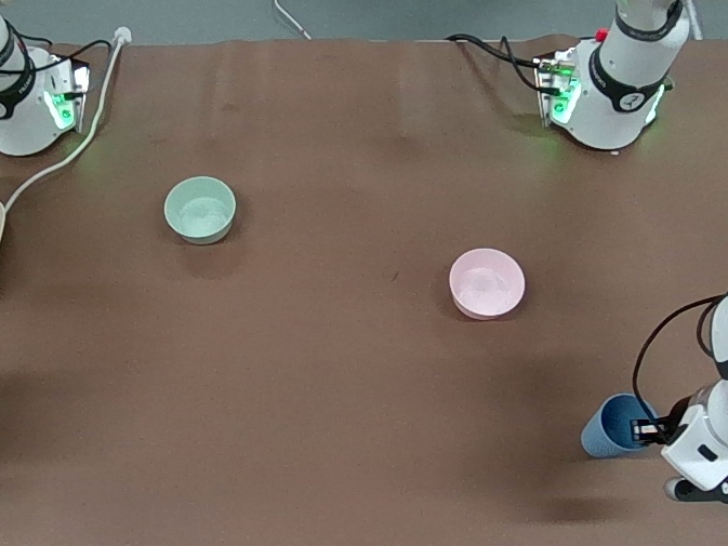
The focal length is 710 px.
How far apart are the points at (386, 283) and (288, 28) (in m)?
1.620
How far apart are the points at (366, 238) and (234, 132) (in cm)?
32.0
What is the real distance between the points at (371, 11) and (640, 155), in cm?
152.9
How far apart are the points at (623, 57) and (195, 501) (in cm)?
95.3
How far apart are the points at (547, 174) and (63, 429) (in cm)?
93.3
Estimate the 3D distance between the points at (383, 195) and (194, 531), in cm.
65.3
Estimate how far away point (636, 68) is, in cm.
111.5
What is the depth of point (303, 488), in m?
1.077
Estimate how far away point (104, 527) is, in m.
1.063
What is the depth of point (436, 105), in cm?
132.4
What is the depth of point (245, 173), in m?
1.272
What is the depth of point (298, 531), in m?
1.055
